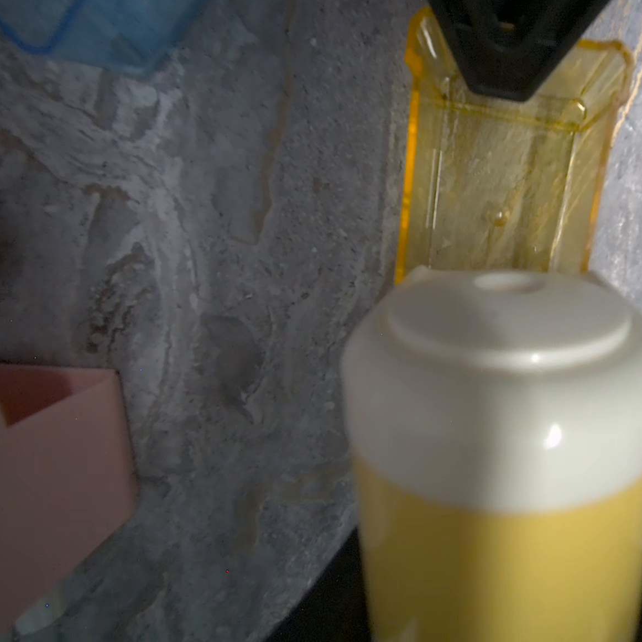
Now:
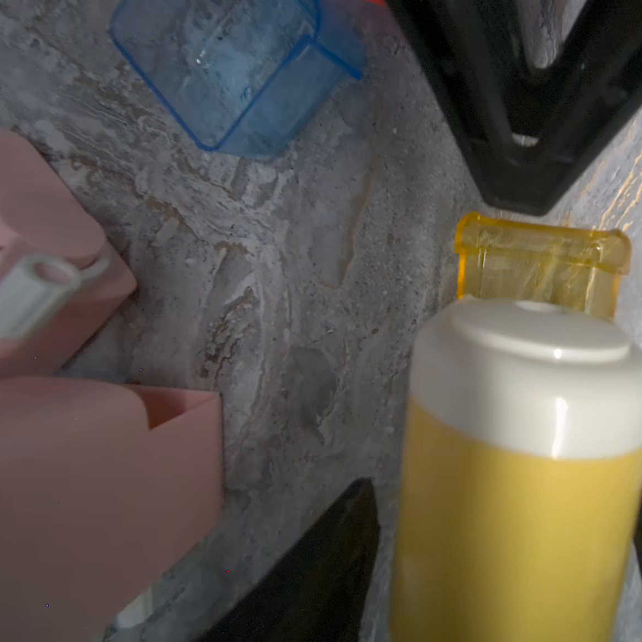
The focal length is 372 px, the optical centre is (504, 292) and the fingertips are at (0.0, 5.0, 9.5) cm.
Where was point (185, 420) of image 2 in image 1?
[65, 408]
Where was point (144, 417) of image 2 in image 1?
out of view
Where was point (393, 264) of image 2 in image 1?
[323, 215]
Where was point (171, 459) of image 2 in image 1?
[49, 457]
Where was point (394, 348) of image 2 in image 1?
[330, 315]
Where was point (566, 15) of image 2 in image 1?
out of view
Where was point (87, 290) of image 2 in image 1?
out of view
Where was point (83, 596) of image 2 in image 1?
out of view
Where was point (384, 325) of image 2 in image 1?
[316, 289]
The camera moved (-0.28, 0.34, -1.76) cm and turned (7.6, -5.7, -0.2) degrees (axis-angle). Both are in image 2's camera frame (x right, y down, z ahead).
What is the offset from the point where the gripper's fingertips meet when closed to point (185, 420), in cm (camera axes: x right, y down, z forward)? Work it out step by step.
In image 1: (65, 408)
Lens distortion: small
Without the rotation = (65, 408) rotated by (-7.6, 5.7, 0.2) degrees = (126, 448)
Shift in x = 126 - 185 = -59 px
Pixels from centre = 126 - 504 = -378 px
Depth = (focal length * move right - pixels from centre * move ahead) / shift = (372 * (-0.28) - (-378) * (-1.76)) / (-59) = (-104.16 - 665.28) / (-59) = -769.44 / (-59) = 13.0 cm
Right of the camera: about -11.2 cm
Down from the camera: about 4.2 cm
From the fingertips = (right, down, depth) - fingertips = (-11.2, 4.2, 13.0) - (0.0, 5.0, 9.5) = (-11.2, -0.8, 3.5) cm
If I closed now, would that point be between the fingertips? no
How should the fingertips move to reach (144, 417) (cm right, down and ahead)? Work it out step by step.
In image 1: out of view, so can't triangulate
Estimated depth: about 11.9 cm
Right of the camera: about -11.5 cm
Down from the camera: about 3.8 cm
From the fingertips = (right, down, depth) - fingertips = (-11.5, 3.8, 11.9) - (0.0, 5.0, 9.5) = (-11.5, -1.2, 2.4) cm
If I closed now, would that point be between the fingertips? no
